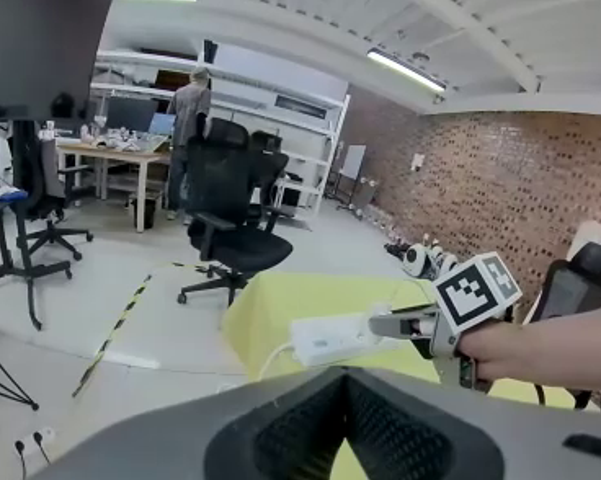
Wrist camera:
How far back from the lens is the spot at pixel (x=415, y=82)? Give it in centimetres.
351.7 centimetres.
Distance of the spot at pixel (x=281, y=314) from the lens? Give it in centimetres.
48.3 centimetres.
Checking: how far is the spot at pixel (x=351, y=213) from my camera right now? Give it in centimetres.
553.9 centimetres.
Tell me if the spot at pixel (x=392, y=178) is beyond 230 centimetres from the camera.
Yep.
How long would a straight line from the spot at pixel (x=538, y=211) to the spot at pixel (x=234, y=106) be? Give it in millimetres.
3718 millimetres.
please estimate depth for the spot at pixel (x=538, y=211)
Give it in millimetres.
1867 millimetres.
